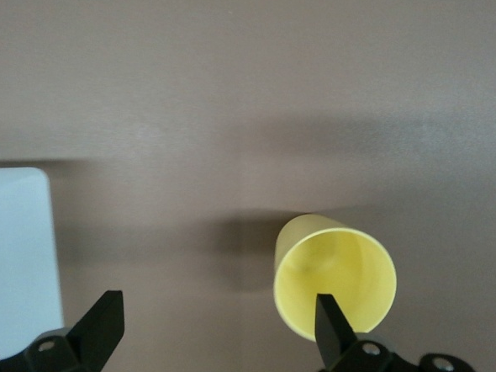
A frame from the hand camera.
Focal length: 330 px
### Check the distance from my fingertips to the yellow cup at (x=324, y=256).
Looks like 145 mm.

